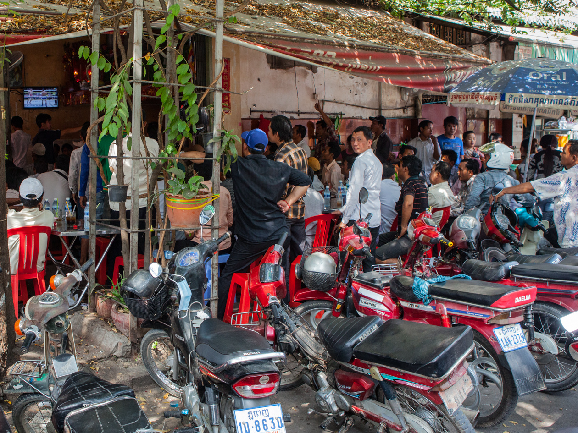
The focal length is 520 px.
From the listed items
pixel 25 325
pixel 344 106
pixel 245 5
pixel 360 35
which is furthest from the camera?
pixel 344 106

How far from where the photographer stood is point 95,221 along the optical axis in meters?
4.68

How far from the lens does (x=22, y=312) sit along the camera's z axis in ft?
15.6

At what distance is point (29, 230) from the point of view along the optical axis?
4.68m

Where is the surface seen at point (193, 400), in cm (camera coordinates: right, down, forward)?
(-49, 95, 268)

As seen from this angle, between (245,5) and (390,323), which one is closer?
(390,323)

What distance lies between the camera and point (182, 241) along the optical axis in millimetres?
4964

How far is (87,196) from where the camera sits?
596 centimetres

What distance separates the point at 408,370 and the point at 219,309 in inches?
94.4

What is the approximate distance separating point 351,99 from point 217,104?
6999 mm

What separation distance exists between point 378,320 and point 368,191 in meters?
2.30

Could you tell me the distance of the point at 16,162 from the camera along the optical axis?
875 cm

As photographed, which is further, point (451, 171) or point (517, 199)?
point (451, 171)

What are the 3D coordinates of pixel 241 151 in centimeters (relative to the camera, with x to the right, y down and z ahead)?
(-80, -111, 889)

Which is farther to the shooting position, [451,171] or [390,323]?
[451,171]

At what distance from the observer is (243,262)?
14.9ft

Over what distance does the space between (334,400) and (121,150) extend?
2622 mm

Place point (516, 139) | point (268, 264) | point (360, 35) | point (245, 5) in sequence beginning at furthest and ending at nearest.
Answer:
1. point (516, 139)
2. point (360, 35)
3. point (245, 5)
4. point (268, 264)

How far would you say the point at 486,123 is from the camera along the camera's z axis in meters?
12.7

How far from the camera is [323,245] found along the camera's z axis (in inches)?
214

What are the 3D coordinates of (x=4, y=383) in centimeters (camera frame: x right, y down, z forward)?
(-196, 116, 363)

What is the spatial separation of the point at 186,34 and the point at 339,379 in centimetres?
289

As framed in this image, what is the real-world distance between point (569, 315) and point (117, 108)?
3266 millimetres
